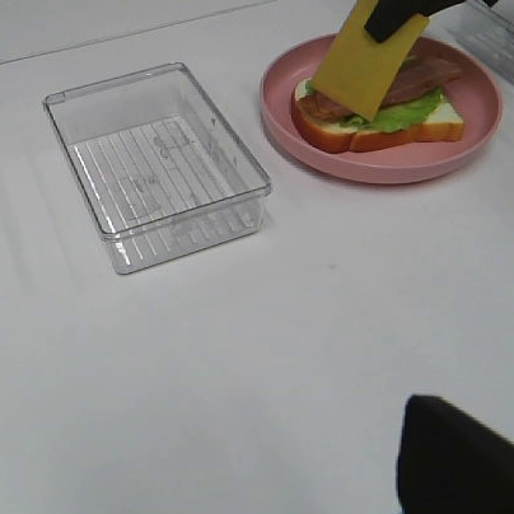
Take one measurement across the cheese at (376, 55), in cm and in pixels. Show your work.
Actual size ≈ 5.9 cm
Edges: (338, 34), (399, 69)
Size in the image = √((399 - 338)² + (69 - 34)²) = 70 px
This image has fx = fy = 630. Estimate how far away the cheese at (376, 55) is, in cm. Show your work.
Distance = focal length × actual size / size in the image = 630 × 5.9 / 70 = 53.1 cm
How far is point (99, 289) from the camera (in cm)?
46.7
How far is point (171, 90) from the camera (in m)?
0.582
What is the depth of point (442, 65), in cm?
58.0
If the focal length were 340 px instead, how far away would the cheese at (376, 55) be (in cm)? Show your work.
Distance = focal length × actual size / size in the image = 340 × 5.9 / 70 = 28.7 cm
